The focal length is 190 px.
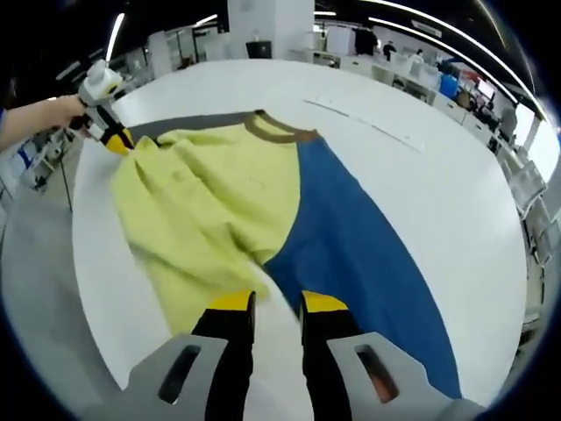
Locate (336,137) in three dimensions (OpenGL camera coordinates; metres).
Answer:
(0.097, 0.121, -0.280)

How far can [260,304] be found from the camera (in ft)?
0.449

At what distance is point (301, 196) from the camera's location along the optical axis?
19.8cm

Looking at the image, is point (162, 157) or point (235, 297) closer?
point (235, 297)

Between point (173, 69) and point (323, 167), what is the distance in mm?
6202

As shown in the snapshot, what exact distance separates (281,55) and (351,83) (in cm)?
231.7

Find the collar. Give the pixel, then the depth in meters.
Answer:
[276,130], 0.282 meters

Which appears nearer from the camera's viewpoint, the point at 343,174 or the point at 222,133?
the point at 343,174

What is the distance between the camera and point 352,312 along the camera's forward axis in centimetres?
12.6

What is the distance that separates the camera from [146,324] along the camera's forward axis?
0.117m

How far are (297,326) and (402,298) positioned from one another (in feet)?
0.323

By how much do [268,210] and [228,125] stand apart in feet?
0.697

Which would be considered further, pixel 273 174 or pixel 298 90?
pixel 298 90

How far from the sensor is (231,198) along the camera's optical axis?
0.186 metres

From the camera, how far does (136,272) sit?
0.148 meters

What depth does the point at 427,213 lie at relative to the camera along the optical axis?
0.184m

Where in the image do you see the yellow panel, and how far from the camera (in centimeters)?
(202, 210), 17.0 centimeters

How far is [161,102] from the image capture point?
0.501 m

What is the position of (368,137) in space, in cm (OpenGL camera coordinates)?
(16.3, 13.2, -28.6)
